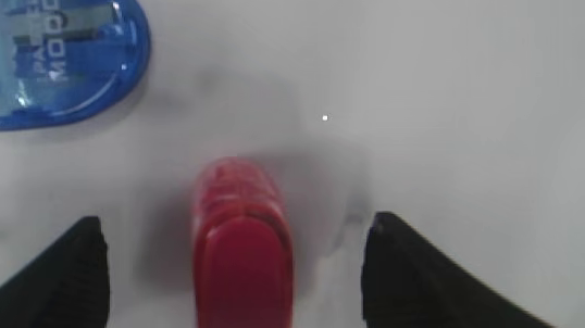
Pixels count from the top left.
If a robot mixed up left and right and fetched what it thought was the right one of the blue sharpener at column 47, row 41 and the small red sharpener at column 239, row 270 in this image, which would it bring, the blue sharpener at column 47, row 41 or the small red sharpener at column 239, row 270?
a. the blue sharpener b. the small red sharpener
a

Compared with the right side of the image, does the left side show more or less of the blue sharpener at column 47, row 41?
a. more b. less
a

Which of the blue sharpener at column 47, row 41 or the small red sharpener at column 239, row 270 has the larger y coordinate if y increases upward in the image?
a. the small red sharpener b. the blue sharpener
b

